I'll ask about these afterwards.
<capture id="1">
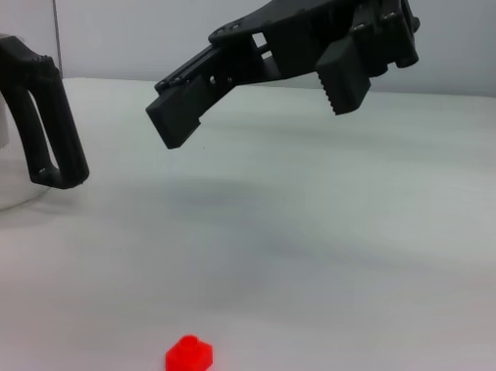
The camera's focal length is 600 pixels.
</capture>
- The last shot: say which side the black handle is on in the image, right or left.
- left
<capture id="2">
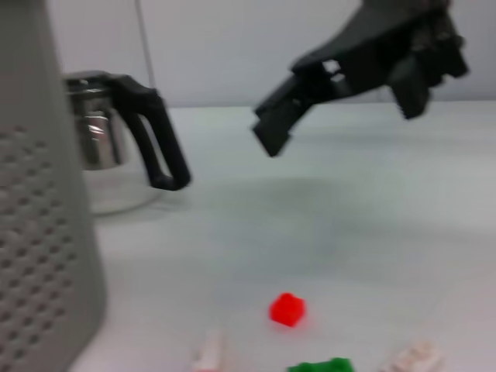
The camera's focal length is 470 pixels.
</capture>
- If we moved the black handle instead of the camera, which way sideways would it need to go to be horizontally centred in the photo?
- right
